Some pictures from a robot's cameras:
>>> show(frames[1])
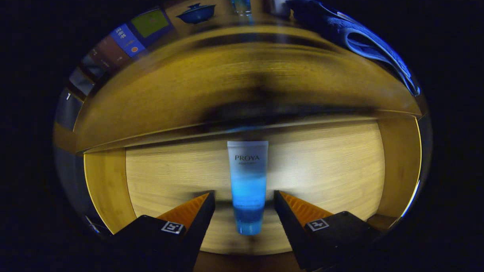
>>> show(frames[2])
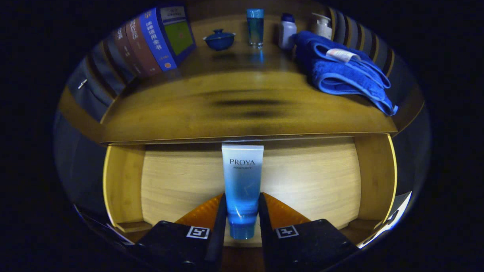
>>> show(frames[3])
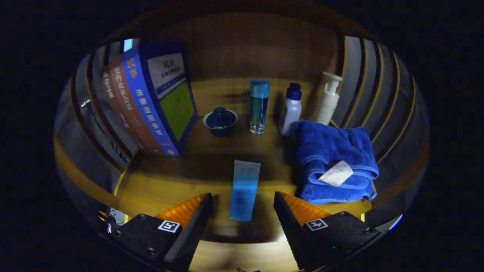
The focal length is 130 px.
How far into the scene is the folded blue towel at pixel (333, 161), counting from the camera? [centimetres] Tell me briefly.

14.7 cm or so.

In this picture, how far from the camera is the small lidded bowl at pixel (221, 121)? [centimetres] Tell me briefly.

Estimated at 26.7 cm.

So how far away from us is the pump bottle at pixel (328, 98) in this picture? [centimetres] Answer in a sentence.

It's about 22.8 cm away.

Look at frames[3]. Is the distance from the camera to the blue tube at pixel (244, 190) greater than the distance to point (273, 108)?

No.

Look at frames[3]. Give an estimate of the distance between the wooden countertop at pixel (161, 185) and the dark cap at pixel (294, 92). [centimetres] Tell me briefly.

roughly 32.4 cm

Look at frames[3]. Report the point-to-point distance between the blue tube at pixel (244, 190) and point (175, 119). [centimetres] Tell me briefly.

21.0 cm or so.

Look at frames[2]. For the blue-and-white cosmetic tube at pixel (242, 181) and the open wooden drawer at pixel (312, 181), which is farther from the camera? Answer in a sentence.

The open wooden drawer sits farther back.

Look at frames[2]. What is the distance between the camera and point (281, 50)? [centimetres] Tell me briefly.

Approximately 22.7 cm.

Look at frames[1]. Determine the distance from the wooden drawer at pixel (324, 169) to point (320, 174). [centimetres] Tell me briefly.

Just about 1.0 cm.

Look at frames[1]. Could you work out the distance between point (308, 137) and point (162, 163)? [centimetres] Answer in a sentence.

I'd say 20.7 cm.

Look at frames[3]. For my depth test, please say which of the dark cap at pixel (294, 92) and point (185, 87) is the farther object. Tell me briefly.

Looks like point (185, 87).

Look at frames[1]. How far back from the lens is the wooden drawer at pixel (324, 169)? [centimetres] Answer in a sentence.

The wooden drawer at pixel (324, 169) sits about 14.2 cm away.

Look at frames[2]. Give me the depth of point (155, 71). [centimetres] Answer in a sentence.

I'd estimate 20.6 cm.

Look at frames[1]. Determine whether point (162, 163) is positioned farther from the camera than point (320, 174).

Yes.

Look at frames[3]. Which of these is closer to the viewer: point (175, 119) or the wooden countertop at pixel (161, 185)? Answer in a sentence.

The wooden countertop at pixel (161, 185) is closer.

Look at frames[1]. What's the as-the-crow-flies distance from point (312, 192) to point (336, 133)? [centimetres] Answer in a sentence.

I'd say 9.8 cm.

